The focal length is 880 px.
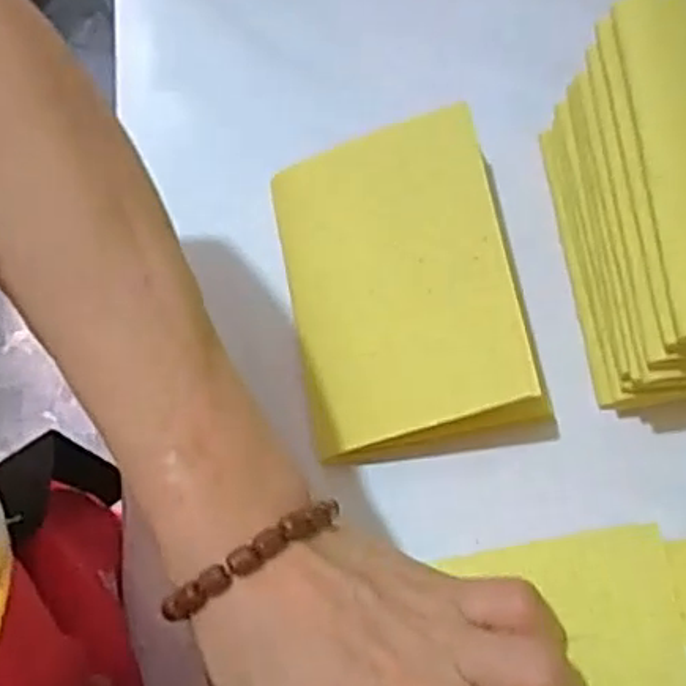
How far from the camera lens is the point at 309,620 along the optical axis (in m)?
0.251

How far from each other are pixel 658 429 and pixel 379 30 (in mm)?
285

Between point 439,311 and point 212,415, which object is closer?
point 212,415

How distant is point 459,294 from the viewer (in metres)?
0.416

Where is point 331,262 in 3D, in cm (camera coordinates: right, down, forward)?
(-0.5, -4.0, 44.5)

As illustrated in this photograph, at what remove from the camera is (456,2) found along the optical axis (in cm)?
53.4

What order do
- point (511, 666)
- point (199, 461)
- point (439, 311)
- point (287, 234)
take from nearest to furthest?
point (511, 666) → point (199, 461) → point (439, 311) → point (287, 234)

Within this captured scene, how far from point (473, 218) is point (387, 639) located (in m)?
0.231

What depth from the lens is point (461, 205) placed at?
1.395 feet

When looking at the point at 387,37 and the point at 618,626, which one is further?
the point at 387,37

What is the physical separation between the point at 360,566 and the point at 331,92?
1.102ft

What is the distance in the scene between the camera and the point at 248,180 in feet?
1.640

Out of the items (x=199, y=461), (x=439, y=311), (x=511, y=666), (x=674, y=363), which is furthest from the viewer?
(x=439, y=311)

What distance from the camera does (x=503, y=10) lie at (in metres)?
0.534

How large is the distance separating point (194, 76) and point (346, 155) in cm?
12.2

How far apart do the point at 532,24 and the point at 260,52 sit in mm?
162

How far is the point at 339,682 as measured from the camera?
23.9 cm

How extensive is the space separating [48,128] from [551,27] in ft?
1.162

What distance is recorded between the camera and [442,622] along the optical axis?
0.833ft

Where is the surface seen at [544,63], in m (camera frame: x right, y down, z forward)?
(0.121, -0.166, 0.525)

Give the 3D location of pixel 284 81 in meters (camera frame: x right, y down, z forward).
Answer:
(-0.033, -0.151, 0.524)

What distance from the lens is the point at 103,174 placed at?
11.13 inches

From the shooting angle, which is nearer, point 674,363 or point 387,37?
point 674,363
